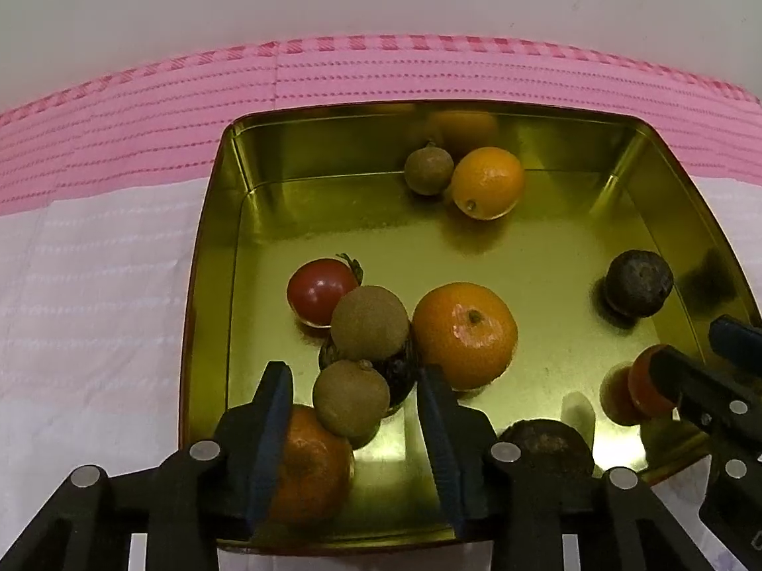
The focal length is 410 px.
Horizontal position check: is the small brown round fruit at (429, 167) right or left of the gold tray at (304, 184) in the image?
Right
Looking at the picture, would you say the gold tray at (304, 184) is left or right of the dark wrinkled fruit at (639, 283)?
Left
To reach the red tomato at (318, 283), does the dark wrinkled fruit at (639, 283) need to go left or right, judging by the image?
Left
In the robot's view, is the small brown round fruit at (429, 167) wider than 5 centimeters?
No
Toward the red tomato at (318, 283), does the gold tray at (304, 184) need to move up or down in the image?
Down
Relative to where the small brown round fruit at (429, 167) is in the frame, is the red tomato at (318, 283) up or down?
Down
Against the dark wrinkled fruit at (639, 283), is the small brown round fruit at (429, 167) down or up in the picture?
Up
